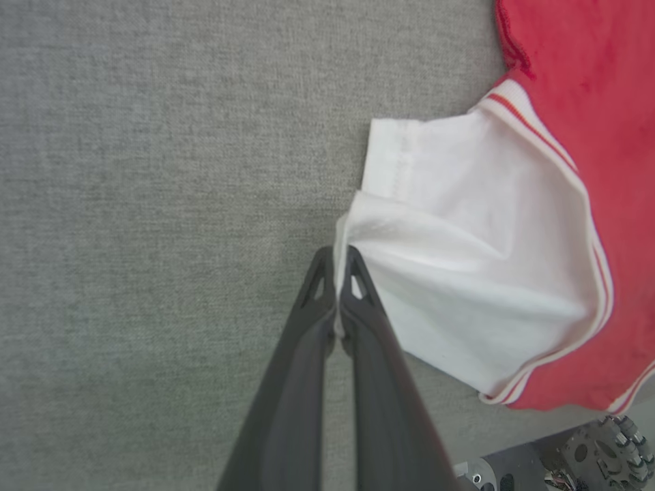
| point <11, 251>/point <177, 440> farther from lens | point <177, 440> |
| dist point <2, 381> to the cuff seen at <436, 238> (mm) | 155 |
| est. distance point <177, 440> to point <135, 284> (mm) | 60 |
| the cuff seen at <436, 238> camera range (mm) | 126 |
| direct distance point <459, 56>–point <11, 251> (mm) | 174 |
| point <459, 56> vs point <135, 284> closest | point <135, 284> |
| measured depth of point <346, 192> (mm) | 125 |
